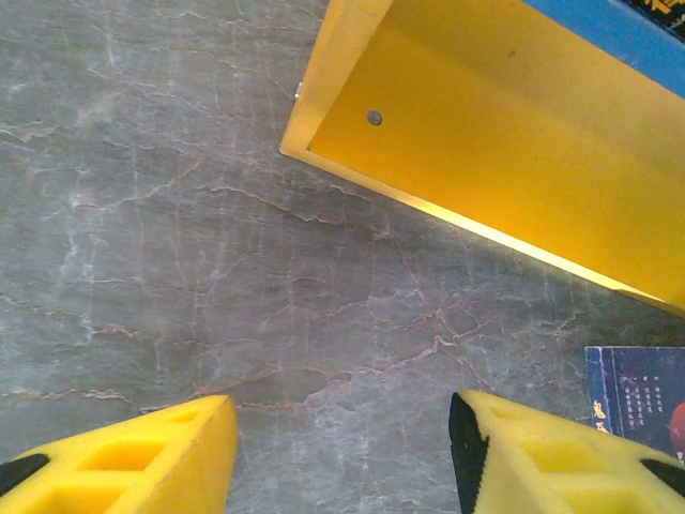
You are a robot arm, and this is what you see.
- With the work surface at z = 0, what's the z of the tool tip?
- About 11.3 cm
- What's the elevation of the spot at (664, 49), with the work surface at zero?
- About 14.0 cm
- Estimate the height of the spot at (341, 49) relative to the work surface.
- About 8.6 cm
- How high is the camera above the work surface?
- About 20.6 cm
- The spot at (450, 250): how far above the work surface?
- About 0.0 cm
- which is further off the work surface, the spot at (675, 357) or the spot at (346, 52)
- The spot at (346, 52)
